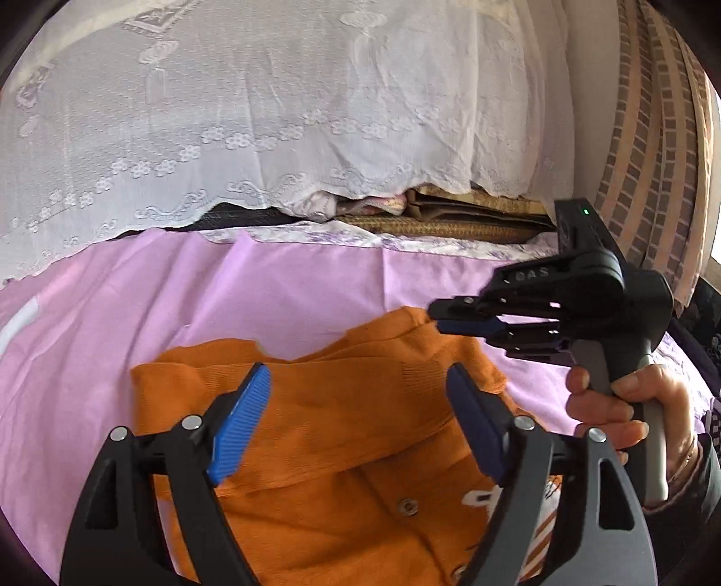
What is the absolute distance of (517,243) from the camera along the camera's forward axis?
2.183ft

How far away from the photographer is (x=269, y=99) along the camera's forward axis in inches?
17.38

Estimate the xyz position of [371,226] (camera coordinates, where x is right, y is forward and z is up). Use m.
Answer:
(0.028, 0.583, 0.149)

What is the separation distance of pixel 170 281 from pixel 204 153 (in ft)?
1.04

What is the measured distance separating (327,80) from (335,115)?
84 millimetres

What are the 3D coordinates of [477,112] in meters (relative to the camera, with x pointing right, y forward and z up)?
(0.268, 0.480, 0.411)

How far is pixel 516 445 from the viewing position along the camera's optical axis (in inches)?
2.50

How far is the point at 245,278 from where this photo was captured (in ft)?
1.23

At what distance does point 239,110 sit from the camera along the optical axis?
0.44m

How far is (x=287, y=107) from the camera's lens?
18.03 inches

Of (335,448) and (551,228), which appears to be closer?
(335,448)

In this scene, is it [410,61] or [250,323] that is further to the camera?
[410,61]

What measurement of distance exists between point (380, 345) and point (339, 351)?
0.131 feet

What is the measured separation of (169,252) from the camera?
0.39 m

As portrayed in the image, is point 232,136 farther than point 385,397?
Yes

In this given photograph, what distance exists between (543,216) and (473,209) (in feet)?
0.86

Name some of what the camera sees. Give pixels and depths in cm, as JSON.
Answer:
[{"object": "bed", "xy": [280, 289], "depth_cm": 36.7}]

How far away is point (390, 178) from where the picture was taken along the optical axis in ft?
1.80
